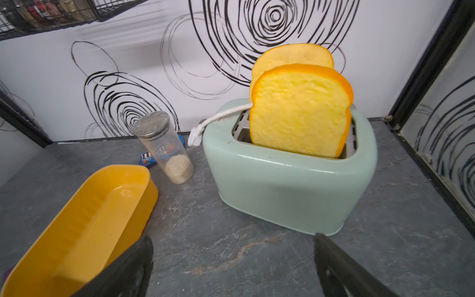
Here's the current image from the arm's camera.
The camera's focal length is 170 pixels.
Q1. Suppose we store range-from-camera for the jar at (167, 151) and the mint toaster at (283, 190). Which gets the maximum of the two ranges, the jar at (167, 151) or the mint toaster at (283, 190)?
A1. the jar

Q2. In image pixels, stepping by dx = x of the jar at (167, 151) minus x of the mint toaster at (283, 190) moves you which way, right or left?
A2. left

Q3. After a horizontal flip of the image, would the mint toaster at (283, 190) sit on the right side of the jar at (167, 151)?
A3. no

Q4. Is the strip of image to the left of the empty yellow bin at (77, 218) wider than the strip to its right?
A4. no

